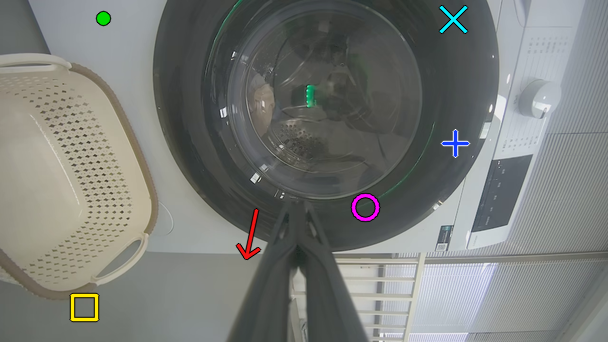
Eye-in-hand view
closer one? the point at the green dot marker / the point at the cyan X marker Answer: the point at the cyan X marker
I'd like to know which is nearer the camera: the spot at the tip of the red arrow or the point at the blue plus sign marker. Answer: the point at the blue plus sign marker
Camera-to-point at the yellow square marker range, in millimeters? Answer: 433 mm
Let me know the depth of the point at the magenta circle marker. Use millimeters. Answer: 401 mm
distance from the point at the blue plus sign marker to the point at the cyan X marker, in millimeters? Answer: 158 mm
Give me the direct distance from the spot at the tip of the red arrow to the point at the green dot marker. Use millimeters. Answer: 490 mm
